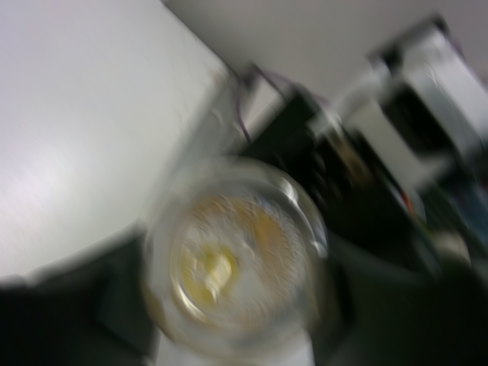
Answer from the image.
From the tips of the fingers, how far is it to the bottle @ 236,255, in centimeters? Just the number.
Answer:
5.6
